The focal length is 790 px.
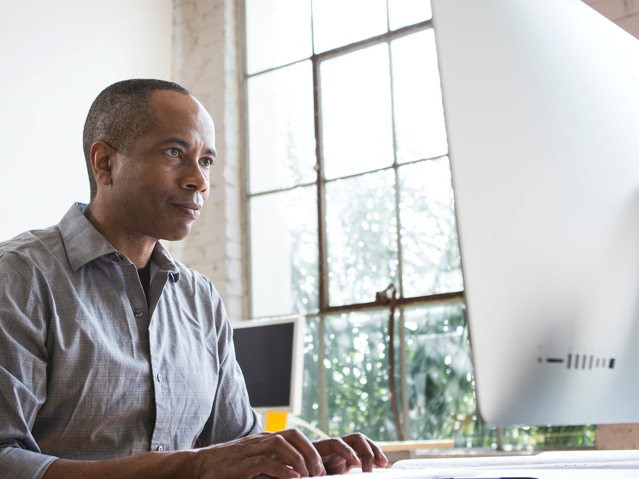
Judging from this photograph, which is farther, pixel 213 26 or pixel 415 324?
pixel 213 26

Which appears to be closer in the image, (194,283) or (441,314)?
(194,283)

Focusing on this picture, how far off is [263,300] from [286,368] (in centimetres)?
108

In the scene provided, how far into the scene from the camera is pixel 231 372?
148 centimetres

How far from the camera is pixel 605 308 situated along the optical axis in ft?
2.31

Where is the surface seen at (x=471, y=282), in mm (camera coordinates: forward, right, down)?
(606, 115, 32)

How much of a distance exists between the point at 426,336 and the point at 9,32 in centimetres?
206

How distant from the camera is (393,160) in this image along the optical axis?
133 inches

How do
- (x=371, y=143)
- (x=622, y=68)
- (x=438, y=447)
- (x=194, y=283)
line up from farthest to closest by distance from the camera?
(x=371, y=143) → (x=438, y=447) → (x=194, y=283) → (x=622, y=68)

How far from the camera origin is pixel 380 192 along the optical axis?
11.1 feet

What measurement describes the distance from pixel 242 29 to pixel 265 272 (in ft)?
4.00

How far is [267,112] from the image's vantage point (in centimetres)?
376

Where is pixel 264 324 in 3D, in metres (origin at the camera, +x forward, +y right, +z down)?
(2.57, -0.18, 0.28)

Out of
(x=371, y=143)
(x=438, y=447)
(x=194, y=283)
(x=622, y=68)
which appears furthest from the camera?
(x=371, y=143)

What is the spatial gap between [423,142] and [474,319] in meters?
2.79

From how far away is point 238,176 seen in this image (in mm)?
3711

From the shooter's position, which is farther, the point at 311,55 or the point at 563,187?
the point at 311,55

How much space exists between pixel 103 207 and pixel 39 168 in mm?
1886

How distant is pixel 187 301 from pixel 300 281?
2.06 metres

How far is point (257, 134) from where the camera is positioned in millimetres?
3754

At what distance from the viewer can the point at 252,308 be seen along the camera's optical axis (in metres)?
3.58

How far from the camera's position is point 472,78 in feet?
2.16

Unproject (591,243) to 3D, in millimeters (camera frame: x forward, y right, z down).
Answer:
(712, 240, 3)
